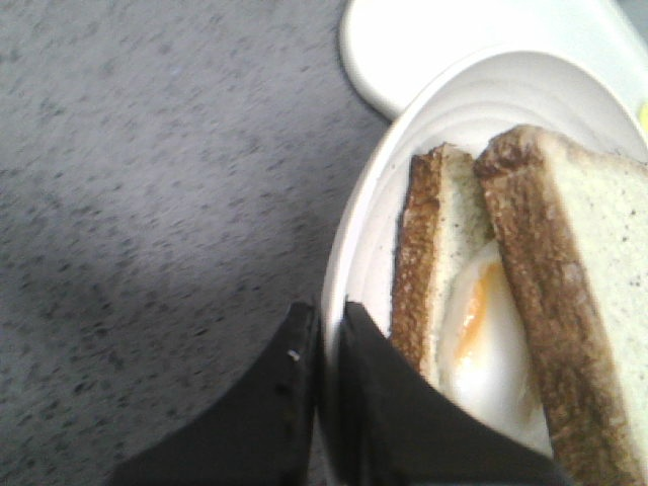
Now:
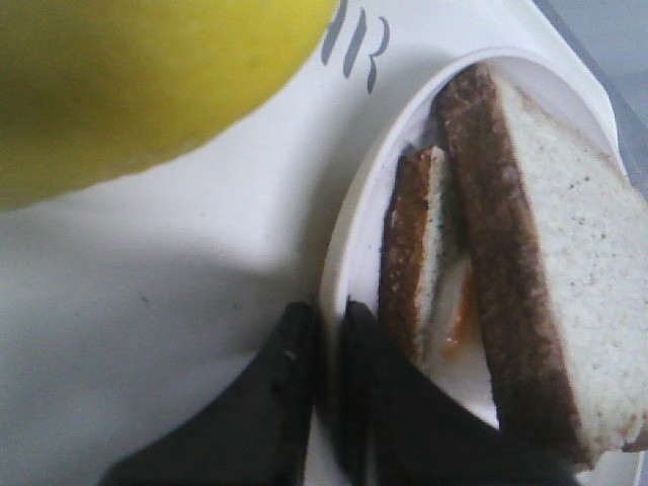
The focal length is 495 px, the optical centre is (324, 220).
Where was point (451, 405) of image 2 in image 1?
on the gripper
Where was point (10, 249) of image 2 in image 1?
out of view
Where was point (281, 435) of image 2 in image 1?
on the gripper
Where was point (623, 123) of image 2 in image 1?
out of view
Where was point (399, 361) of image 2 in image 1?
on the gripper
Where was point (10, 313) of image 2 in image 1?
out of view
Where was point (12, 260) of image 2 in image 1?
out of view
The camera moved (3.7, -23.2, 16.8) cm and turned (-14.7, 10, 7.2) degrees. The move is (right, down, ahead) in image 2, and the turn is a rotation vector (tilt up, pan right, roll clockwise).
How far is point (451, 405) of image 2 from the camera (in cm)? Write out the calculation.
Match in image 1: it moves with the camera, so can't triangulate
Depth: about 7.4 cm
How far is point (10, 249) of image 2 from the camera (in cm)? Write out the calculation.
Match in image 1: out of view, so can't triangulate
Depth: about 9.1 cm
